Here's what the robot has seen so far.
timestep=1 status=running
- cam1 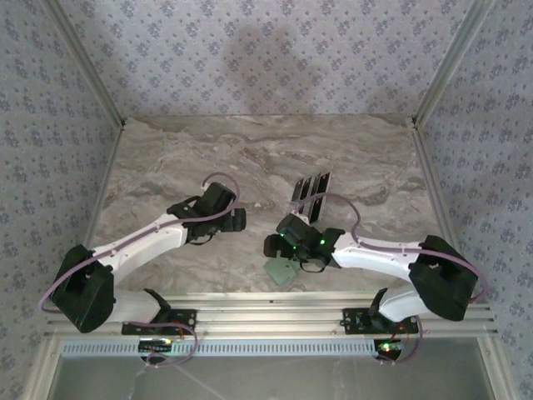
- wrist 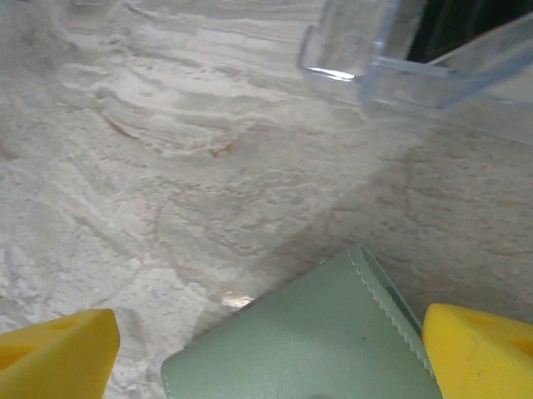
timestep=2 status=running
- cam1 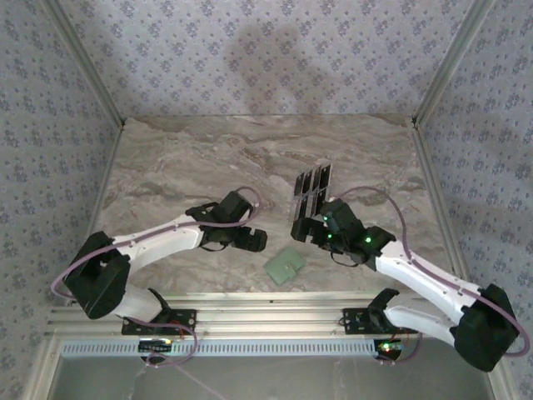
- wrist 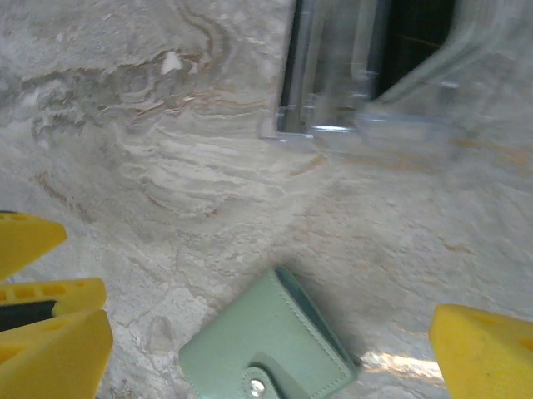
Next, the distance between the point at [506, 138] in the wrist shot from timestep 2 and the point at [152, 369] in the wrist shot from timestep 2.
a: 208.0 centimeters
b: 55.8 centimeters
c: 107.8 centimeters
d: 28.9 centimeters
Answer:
d
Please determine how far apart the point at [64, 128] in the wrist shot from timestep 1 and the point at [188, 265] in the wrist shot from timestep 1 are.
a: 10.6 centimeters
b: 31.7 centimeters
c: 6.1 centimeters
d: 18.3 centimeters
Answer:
a
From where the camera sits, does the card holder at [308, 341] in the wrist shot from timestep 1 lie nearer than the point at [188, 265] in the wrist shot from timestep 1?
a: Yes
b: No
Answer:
a
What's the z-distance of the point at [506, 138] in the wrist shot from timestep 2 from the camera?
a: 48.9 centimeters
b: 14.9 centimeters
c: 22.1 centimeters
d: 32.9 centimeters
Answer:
b
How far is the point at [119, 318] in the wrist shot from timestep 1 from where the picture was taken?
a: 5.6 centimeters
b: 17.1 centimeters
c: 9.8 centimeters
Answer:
b
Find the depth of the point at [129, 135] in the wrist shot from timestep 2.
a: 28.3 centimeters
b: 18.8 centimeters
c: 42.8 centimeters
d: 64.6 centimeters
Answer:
a
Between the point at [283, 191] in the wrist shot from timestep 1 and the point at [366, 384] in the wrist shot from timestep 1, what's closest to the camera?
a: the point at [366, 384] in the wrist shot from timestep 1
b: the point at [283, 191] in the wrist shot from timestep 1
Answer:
a
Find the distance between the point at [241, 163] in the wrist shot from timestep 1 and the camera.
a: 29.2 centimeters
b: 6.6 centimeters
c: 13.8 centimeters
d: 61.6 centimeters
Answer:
c
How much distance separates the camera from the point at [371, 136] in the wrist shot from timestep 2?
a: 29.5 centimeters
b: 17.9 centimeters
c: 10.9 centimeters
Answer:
b
